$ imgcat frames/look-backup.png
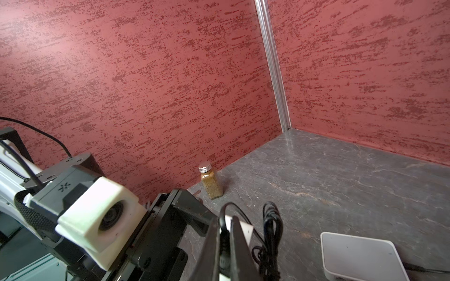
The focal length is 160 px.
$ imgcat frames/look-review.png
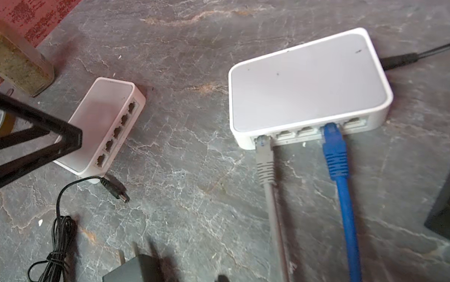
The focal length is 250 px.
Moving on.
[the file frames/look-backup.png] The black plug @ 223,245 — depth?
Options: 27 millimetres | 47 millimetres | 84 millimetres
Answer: 84 millimetres
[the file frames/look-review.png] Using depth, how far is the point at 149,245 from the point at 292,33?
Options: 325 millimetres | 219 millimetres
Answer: 219 millimetres
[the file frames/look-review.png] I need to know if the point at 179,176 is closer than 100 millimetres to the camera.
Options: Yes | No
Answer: No
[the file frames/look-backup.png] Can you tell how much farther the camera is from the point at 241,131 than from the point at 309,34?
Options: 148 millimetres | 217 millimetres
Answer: 217 millimetres
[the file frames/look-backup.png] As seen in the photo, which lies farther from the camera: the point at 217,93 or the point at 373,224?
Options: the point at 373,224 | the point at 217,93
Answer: the point at 217,93
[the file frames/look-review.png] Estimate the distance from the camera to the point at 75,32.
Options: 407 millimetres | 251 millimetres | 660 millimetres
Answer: 407 millimetres
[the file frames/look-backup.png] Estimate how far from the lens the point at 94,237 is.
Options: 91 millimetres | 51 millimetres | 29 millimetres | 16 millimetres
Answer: 91 millimetres
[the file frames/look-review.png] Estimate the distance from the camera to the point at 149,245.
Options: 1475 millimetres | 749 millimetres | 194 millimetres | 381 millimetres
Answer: 194 millimetres
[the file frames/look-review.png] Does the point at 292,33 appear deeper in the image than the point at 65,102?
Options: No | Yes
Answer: No
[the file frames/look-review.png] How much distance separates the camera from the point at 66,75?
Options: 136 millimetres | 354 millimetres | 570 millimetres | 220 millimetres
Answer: 354 millimetres
